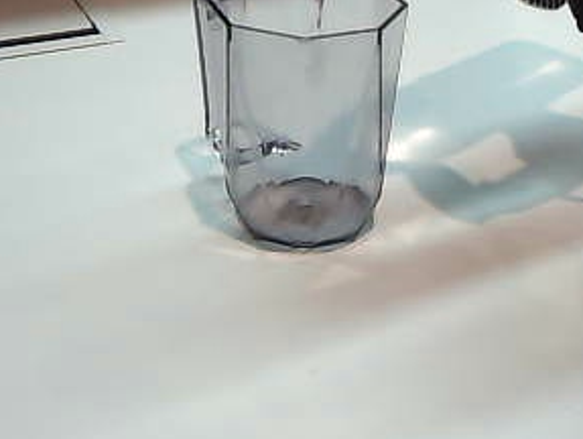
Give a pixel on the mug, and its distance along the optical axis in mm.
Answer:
(299, 106), 365 mm

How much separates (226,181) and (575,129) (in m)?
0.208

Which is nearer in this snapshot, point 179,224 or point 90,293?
point 90,293

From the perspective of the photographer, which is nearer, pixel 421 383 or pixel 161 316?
pixel 421 383

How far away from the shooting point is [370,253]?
1.329ft

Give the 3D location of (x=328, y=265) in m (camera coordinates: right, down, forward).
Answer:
(0.016, 0.020, 0.397)

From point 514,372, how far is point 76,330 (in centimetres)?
16.7

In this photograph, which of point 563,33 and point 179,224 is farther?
point 563,33

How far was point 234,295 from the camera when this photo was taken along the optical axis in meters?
0.381

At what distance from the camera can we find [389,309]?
1.222 ft

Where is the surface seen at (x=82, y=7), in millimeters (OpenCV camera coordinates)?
(-148, -151, 654)

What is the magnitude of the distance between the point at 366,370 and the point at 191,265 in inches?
3.82

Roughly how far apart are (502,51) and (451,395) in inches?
12.69

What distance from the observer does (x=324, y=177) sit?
38.6 centimetres

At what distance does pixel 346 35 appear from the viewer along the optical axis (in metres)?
0.346

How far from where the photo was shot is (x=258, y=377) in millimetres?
341

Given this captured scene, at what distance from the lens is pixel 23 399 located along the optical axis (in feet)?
1.094

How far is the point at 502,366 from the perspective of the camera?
344 millimetres
